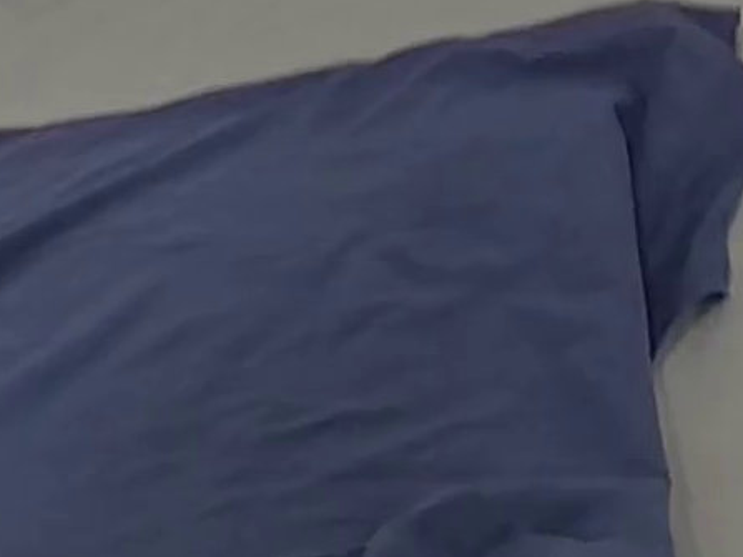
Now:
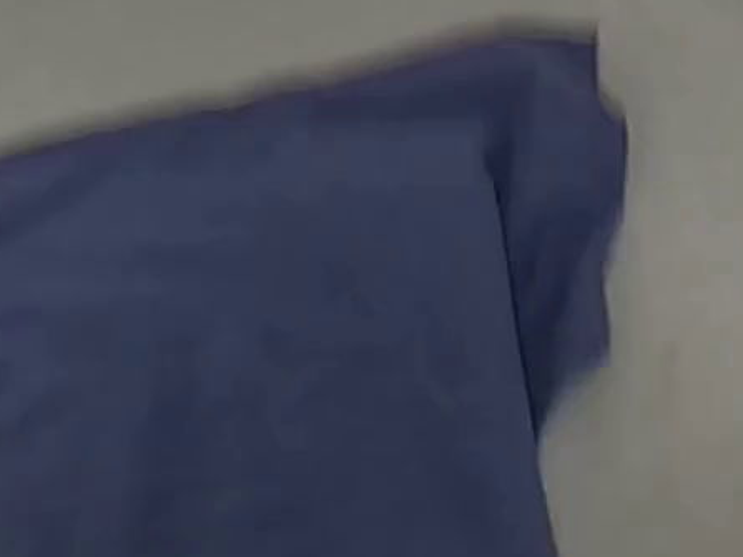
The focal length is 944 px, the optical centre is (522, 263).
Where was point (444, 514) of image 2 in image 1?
[555, 439]
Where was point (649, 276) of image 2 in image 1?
out of view
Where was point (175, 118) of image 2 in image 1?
[329, 78]
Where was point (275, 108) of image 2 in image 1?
[424, 70]
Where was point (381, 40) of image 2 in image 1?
[531, 13]
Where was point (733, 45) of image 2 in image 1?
out of view
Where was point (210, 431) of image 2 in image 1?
[340, 356]
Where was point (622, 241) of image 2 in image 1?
out of view
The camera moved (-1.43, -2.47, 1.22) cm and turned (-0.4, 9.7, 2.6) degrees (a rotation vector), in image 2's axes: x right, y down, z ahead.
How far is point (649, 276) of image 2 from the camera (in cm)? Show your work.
Match in image 1: out of view, so can't triangulate
Depth ≈ 39.1 cm
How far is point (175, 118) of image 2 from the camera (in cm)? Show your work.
Match in image 1: (329, 78)
Lens distortion: too large to triangulate
Depth ≈ 50.9 cm
